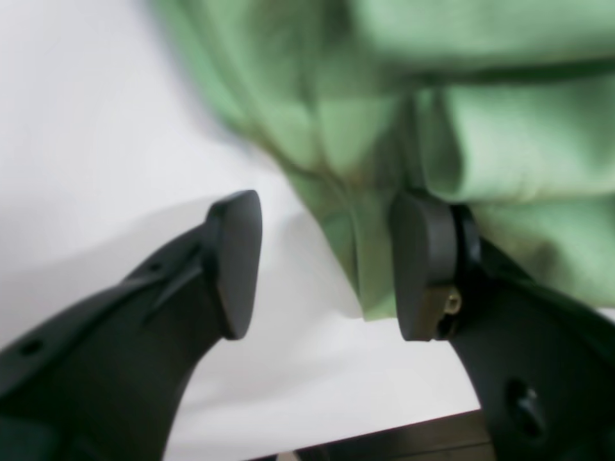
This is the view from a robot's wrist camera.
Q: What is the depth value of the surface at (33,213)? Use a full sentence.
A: The distance from the camera to the surface at (33,213) is 13.8 centimetres.
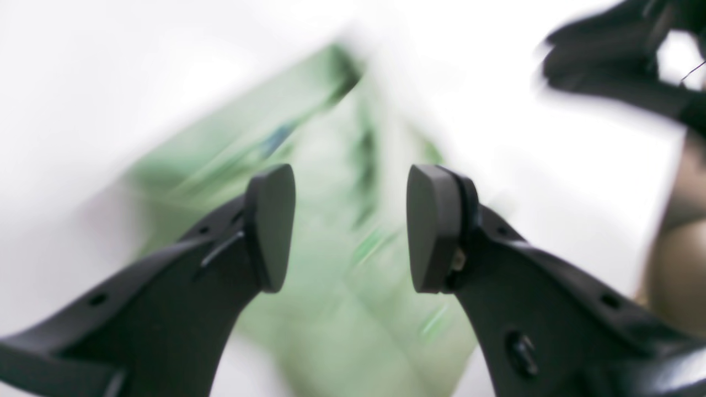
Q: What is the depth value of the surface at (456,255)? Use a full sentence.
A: The distance from the camera to the surface at (456,255) is 8.6 centimetres.
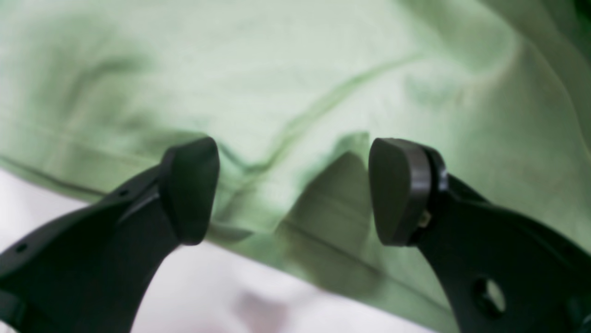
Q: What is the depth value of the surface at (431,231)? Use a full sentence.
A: The distance from the camera to the surface at (431,231) is 7.6 centimetres.
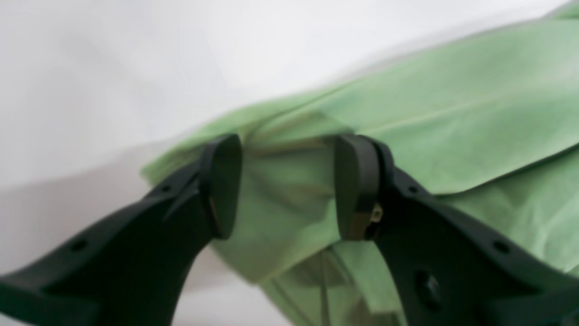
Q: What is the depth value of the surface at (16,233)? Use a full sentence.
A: The distance from the camera to the surface at (16,233) is 13.1 centimetres.
